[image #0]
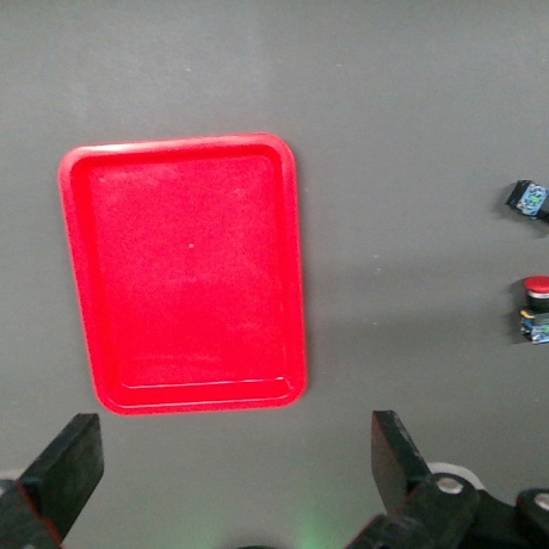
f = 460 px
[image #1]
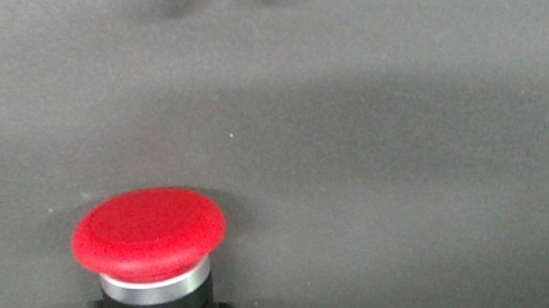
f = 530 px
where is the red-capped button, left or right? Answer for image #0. Right
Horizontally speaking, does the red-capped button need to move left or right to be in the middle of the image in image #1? Right
